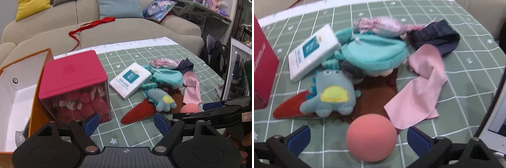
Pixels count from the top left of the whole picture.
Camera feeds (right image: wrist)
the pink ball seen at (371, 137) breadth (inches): 2.0
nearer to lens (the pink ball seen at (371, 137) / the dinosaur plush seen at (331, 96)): pink ball
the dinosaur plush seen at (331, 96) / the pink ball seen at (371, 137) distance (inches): 2.6
